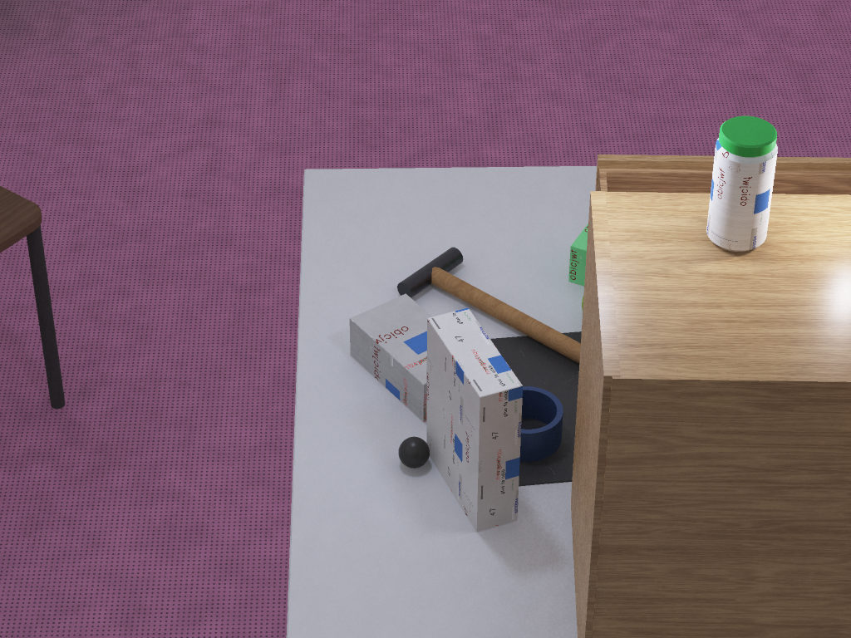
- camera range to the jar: 2.16 meters.
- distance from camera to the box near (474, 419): 2.47 meters.
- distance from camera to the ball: 2.63 meters.
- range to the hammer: 2.88 meters.
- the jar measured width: 0.06 meters.
